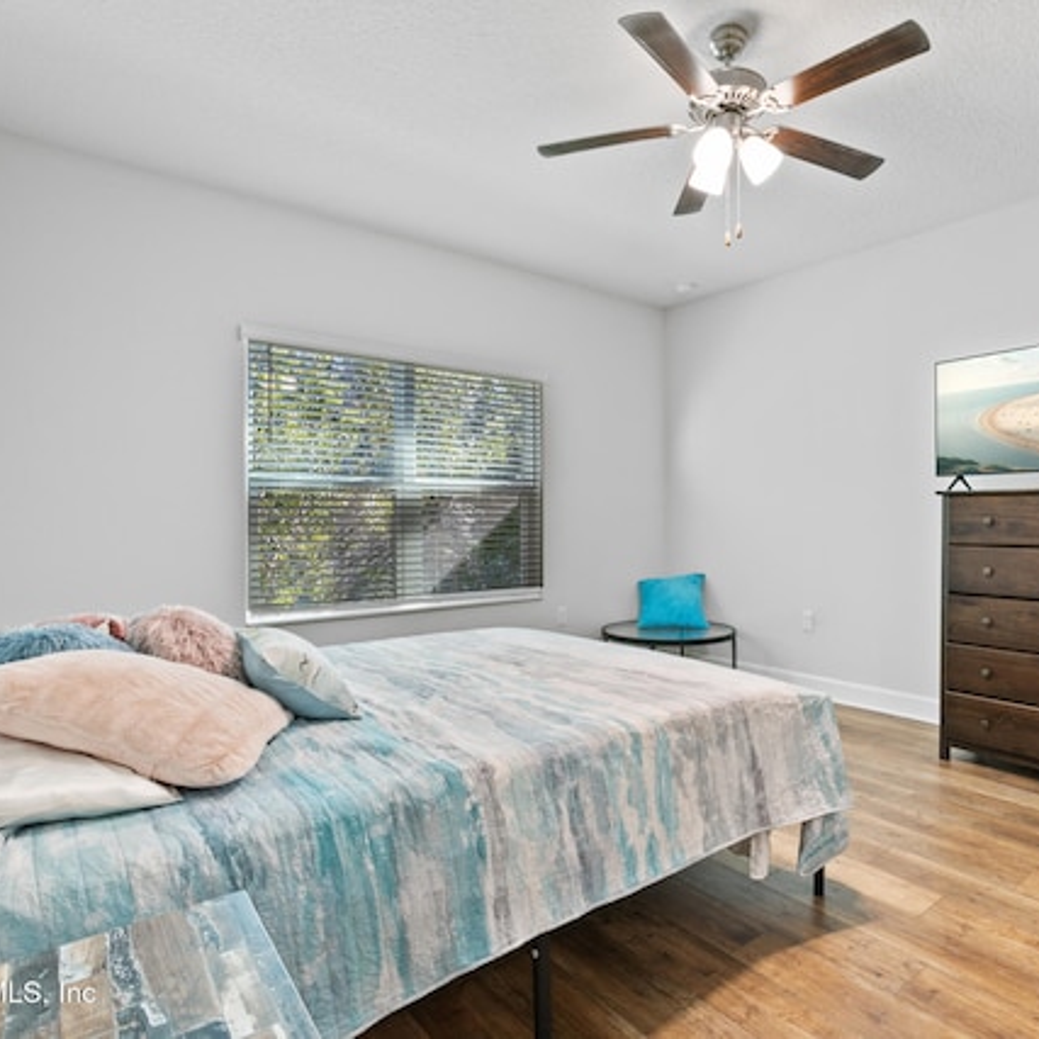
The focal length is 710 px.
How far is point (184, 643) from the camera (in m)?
1.845
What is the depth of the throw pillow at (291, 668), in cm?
182.3
